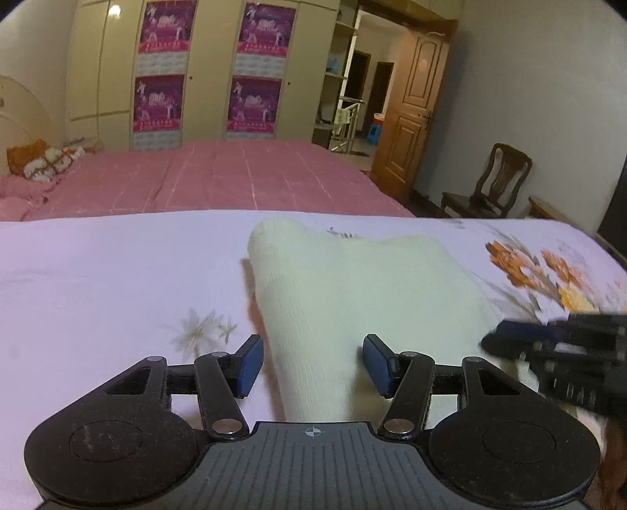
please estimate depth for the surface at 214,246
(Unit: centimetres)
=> Looks like 27.3 centimetres.
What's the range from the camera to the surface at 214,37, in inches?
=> It's about 56.9 inches away.
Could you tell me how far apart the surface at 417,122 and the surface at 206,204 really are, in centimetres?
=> About 237.7 centimetres, straight-line.
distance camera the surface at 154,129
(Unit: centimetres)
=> Roughly 170.8 centimetres from the viewpoint.
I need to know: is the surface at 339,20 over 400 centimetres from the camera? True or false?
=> False.
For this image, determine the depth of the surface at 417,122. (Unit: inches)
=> Roughly 95.2 inches.
